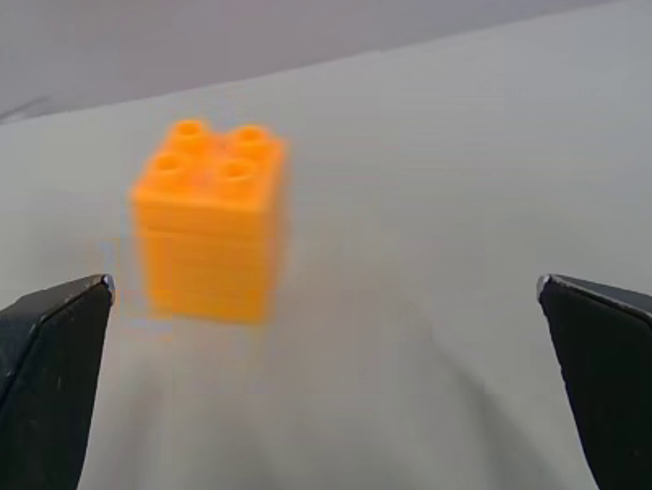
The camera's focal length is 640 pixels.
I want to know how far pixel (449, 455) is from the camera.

5.2 inches from the camera.

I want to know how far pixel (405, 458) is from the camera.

5.2 inches from the camera.

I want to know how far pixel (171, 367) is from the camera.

5.8 inches from the camera.

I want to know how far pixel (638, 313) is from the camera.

3.3 inches from the camera.

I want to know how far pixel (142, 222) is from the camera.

5.9 inches from the camera.

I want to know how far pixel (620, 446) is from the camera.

3.3 inches from the camera.

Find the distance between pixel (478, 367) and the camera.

5.9 inches from the camera.

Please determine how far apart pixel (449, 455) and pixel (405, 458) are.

Approximately 0.4 inches.

